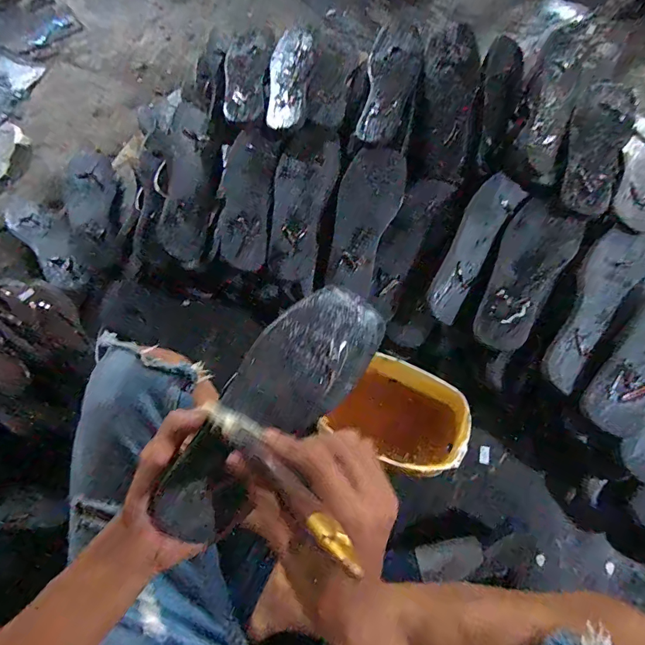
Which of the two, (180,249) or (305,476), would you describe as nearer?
(305,476)

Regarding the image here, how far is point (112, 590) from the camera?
1.033 feet

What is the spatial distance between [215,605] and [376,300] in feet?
1.416

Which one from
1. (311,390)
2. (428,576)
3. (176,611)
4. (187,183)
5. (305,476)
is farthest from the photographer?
(187,183)

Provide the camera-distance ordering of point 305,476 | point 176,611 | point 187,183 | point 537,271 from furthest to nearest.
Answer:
point 187,183
point 537,271
point 176,611
point 305,476

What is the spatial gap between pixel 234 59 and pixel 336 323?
628 mm

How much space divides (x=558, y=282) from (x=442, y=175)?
0.768 feet

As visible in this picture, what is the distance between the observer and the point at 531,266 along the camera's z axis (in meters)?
0.578

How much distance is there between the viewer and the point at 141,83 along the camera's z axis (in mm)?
1031

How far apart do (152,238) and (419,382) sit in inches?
17.91

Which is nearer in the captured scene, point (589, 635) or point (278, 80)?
point (589, 635)

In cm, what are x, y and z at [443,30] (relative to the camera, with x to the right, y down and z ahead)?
(19.5, -46.9, 64.5)

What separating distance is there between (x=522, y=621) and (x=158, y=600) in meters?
0.354

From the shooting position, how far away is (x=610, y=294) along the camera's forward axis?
545mm

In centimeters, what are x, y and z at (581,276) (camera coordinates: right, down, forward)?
(35.7, -6.3, 55.4)

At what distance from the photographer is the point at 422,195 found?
629 mm

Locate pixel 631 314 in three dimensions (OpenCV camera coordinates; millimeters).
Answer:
(410, -10, 532)

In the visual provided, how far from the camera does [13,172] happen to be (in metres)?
0.951

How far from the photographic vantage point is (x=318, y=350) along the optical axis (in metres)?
0.334

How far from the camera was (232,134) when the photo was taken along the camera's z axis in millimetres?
652

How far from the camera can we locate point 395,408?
0.552m

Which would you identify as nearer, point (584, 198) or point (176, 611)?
point (176, 611)

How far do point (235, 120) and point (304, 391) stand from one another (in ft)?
1.705
